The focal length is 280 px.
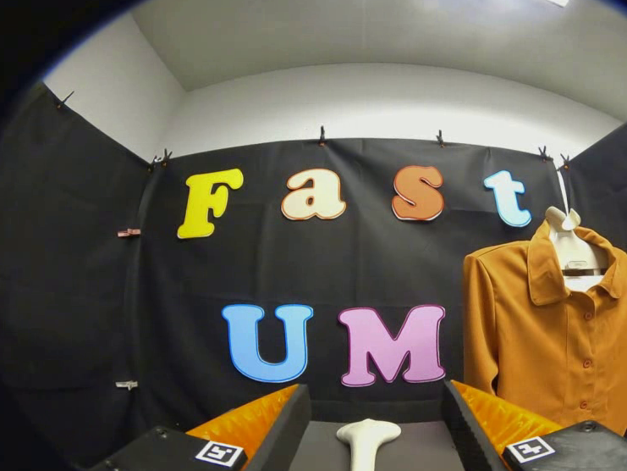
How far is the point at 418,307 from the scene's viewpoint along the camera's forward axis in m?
0.84

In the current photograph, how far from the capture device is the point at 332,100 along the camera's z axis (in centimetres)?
163.7

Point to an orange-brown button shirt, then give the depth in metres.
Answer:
(556, 335), 0.282 metres

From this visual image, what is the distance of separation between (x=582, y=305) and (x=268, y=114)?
74.70 inches

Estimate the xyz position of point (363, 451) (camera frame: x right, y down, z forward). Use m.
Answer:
(0.051, 0.363, 0.283)

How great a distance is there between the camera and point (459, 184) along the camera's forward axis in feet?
3.26

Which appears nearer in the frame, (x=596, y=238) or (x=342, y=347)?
(x=596, y=238)

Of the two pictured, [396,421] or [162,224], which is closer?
[396,421]

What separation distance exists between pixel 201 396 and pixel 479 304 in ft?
3.39

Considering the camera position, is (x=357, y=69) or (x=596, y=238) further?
(x=357, y=69)

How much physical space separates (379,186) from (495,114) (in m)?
1.27

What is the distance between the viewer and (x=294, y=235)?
997 millimetres

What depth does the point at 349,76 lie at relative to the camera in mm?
1745

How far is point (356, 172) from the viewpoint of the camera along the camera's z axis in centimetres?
106.9

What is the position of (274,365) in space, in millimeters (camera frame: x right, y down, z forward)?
(-155, 496, 846)

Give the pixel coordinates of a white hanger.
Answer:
(573, 246)

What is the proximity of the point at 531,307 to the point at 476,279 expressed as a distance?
10.7 centimetres

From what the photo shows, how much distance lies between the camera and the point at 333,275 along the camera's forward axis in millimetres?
926

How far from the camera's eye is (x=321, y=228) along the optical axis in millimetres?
995
